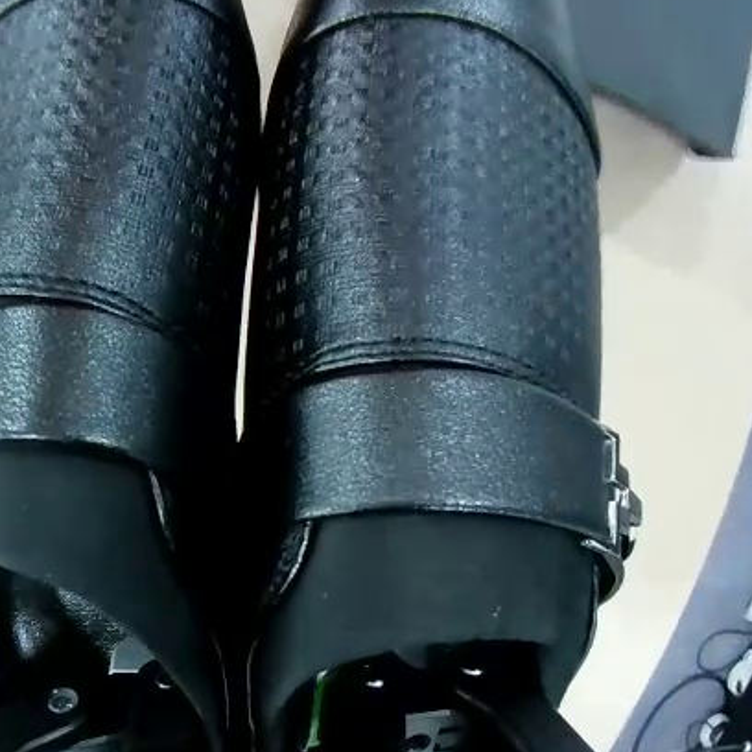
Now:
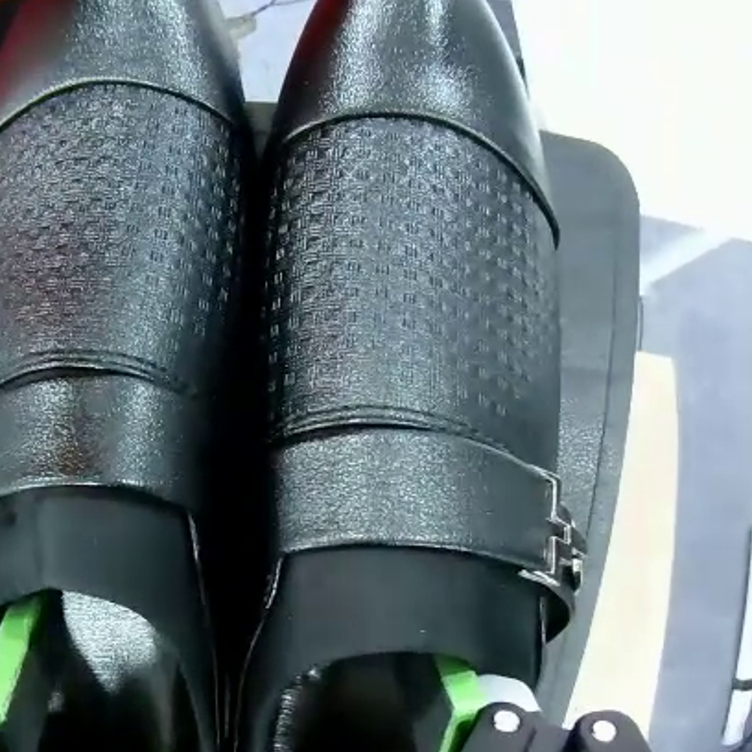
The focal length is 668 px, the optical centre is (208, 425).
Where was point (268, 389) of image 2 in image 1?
moved
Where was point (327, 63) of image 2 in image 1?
out of view
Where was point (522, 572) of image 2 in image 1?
on the gripper
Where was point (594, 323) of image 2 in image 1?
out of view
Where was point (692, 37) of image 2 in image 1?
out of view
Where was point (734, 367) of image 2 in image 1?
out of view
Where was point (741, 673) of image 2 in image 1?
out of view
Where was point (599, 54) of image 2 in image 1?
out of view
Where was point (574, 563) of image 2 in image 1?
on the gripper
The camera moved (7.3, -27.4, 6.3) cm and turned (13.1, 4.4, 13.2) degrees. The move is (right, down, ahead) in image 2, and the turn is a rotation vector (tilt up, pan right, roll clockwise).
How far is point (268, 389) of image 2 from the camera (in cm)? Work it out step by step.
Match in image 1: it moved, so can't triangulate
Depth: about 12.0 cm
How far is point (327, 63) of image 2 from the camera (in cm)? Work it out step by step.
Match in image 1: out of view, so can't triangulate
Depth: about 14.1 cm
